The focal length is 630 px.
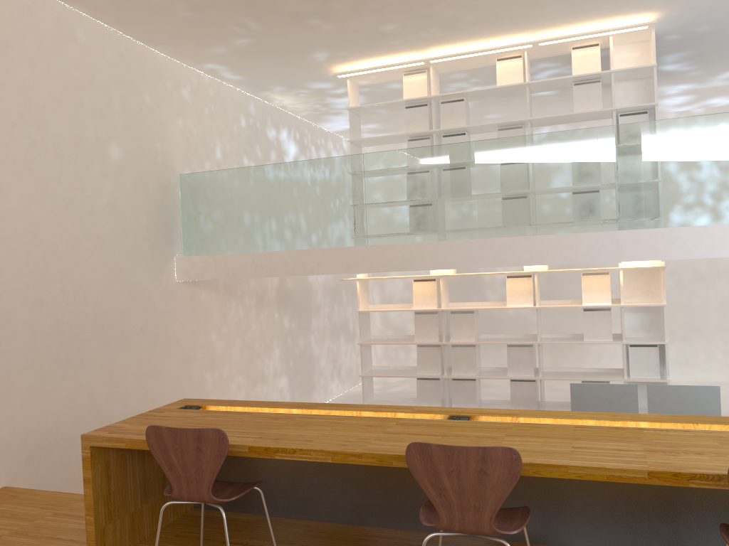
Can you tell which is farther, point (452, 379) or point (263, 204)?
point (452, 379)

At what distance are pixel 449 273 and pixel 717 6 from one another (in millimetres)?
3181

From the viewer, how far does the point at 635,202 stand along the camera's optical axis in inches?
178

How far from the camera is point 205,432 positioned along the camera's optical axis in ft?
8.08

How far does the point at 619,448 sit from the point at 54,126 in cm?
422

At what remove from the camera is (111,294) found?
16.4 ft

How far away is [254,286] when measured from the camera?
7.08m

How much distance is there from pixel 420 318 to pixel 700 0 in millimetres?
3618

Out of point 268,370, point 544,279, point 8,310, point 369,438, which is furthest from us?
point 544,279

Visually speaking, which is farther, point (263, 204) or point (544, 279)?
point (544, 279)

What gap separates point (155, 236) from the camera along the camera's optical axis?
552cm

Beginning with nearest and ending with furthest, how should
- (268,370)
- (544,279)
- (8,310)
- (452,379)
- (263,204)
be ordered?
(8,310) < (263,204) < (452,379) < (268,370) < (544,279)

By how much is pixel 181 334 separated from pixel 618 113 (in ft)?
14.6

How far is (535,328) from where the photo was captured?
32.4 feet

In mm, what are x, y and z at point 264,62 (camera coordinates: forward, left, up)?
(6067, 961, 2028)

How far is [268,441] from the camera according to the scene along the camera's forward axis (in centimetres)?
256

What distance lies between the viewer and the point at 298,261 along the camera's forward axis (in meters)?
5.33

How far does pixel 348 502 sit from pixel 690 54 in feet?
19.1

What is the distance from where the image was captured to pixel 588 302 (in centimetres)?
573

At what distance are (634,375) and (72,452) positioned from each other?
465 centimetres

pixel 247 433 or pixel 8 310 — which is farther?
pixel 8 310

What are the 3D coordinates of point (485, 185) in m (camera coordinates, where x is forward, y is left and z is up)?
(4.88, -0.94, 0.67)

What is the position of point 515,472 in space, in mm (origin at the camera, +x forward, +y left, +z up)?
(2034, -487, -643)
